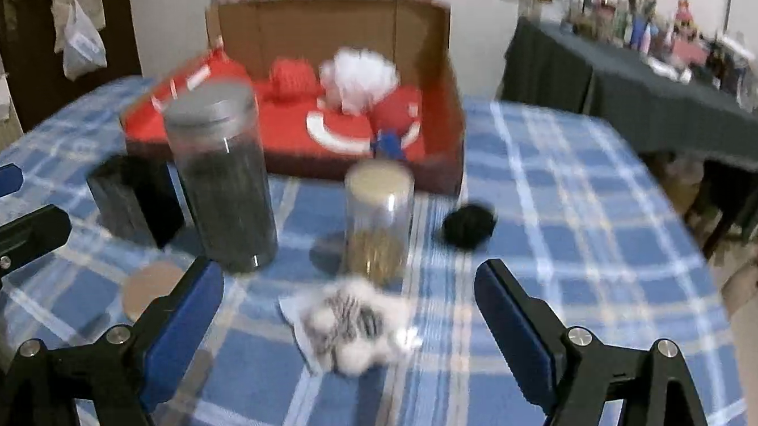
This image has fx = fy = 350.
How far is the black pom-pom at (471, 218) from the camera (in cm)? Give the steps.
True size ≈ 4.2 cm
Edges: (455, 251), (480, 201)
Apparent size = √((480 − 455)² + (251 − 201)²) = 56 px
Distance = focal length × true size / apparent size = 350 × 4.2 / 56 = 26.2 cm
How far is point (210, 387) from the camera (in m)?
0.162
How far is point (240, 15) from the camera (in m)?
0.498
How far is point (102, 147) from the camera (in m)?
0.391
